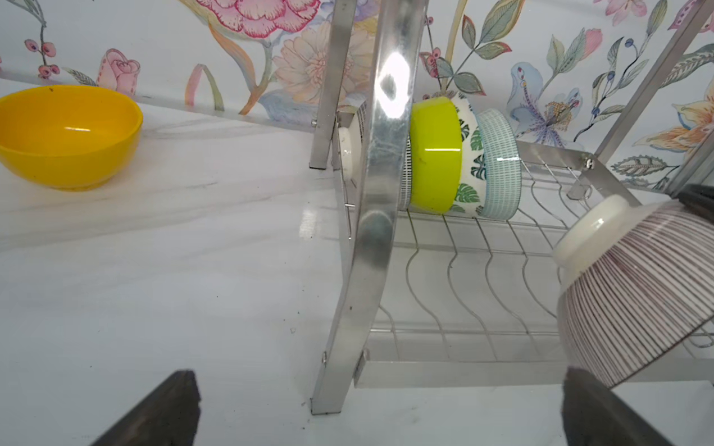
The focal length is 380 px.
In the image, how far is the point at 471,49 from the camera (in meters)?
0.51

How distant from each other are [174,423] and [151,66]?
52.2cm

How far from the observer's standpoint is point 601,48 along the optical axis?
51.0 cm

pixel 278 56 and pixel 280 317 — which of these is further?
pixel 278 56

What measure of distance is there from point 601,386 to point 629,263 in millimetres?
97

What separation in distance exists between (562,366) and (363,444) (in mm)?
142

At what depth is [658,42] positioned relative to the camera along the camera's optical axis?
50.2 cm

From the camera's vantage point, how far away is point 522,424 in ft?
0.97

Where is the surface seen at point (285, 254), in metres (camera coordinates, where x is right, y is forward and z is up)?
(-0.065, 0.361, -0.025)

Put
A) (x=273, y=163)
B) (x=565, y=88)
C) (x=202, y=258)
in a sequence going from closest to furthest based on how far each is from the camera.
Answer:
(x=202, y=258)
(x=273, y=163)
(x=565, y=88)

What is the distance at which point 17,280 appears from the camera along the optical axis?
11.63 inches

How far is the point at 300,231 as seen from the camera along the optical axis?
38.6cm

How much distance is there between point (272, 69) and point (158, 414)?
1.602ft

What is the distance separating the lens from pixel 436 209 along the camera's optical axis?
36.2cm

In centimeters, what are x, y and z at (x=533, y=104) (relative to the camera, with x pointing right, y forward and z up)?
(28.0, 56.7, 17.7)

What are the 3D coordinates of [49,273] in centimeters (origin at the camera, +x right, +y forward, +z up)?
(-22.8, 30.4, -3.3)

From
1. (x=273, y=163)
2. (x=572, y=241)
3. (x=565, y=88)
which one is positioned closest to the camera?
(x=572, y=241)

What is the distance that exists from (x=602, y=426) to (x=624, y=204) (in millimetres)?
141

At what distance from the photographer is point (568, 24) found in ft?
1.60

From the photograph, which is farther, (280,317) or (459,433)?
(280,317)

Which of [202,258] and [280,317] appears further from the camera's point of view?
[202,258]

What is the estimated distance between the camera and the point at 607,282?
0.16 metres

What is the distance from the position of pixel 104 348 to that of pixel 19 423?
5.0 centimetres
